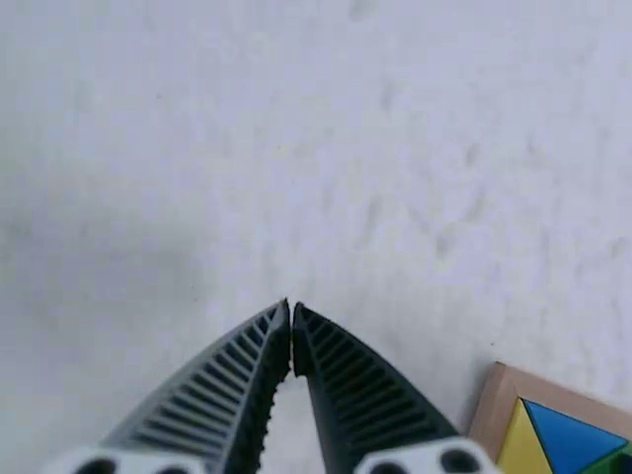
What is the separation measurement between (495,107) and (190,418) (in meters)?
0.170

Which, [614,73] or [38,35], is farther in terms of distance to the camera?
[614,73]

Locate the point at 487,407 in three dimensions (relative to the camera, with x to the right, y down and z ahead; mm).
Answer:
(65, 65, 171)

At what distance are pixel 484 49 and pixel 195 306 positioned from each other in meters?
0.160

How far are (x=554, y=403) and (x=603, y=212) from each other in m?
0.083

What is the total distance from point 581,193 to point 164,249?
173 mm

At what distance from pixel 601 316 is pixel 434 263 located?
0.248 ft

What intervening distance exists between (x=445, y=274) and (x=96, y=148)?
14.3 cm

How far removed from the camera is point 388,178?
181 millimetres

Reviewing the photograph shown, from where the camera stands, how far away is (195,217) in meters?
0.168

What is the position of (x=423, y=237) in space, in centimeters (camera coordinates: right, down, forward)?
(4.3, 0.0, 18.0)

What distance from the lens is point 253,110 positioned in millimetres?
176

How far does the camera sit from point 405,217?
0.180 metres

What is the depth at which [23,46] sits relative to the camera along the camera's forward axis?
166 millimetres

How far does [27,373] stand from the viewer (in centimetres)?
15.5

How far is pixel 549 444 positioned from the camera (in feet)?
0.557

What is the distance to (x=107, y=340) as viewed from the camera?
16.0cm

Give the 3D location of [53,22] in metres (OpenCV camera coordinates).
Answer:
(-0.099, -0.081, 0.168)

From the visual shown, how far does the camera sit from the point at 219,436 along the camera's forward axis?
0.082 metres
